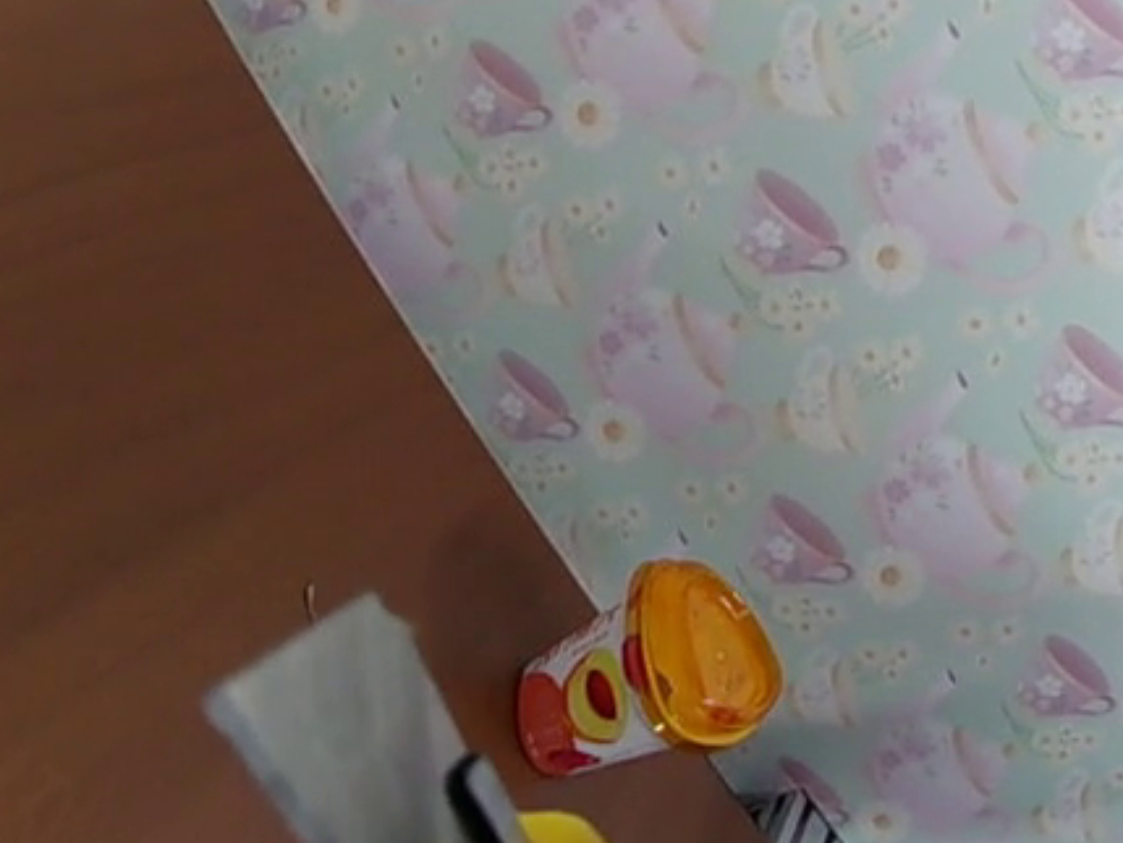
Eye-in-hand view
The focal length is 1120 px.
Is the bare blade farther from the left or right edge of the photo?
right
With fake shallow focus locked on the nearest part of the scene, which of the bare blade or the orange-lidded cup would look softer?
the orange-lidded cup
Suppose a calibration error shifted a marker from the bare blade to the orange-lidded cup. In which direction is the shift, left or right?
right
